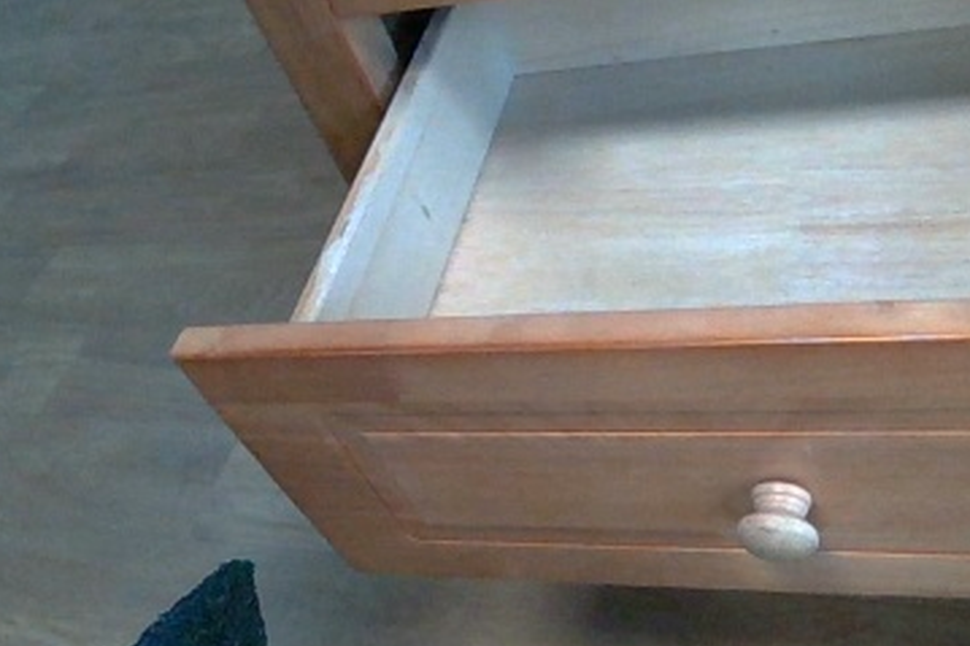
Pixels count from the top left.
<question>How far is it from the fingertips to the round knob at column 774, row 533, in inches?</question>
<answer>8.7 inches</answer>
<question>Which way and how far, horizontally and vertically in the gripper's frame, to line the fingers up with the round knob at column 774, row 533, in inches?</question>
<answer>right: 1.7 inches / down: 5.2 inches</answer>
